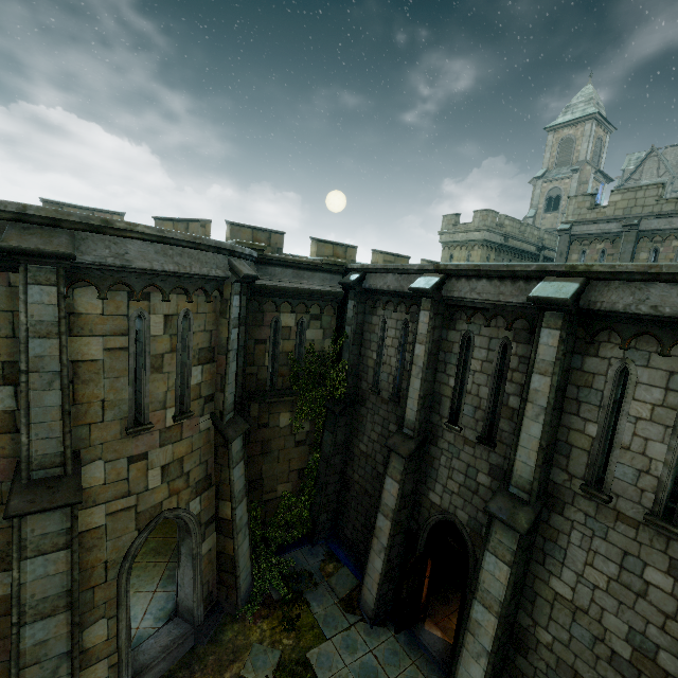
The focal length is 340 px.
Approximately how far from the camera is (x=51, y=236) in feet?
18.2

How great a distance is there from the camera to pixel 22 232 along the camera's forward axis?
536cm

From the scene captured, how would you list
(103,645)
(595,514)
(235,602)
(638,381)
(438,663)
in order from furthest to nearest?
(235,602), (438,663), (103,645), (595,514), (638,381)

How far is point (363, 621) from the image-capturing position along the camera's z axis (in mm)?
9922

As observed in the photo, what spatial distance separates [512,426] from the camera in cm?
769

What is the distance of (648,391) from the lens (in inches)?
226

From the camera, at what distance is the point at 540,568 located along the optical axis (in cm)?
706

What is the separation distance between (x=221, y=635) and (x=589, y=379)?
36.9 ft

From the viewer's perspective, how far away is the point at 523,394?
698cm

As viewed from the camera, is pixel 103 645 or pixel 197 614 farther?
pixel 197 614

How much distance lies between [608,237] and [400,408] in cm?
1735

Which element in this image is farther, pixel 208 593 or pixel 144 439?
pixel 208 593

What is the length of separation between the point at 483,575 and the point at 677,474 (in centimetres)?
496

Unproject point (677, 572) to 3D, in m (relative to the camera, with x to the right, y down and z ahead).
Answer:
(5.43, 3.75, 5.44)

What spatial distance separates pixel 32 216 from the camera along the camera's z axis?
541 cm

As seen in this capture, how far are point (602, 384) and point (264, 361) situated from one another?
8.91 metres

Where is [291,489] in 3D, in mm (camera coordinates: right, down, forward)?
(-1723, 5518, 12391)

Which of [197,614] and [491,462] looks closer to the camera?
[491,462]

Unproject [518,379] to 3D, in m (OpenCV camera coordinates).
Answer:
(4.01, 0.91, 7.57)

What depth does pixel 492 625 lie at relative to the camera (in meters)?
7.04

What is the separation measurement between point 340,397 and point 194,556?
6.31 m

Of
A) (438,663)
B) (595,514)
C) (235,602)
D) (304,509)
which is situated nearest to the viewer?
(595,514)

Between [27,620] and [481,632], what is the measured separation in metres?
8.70
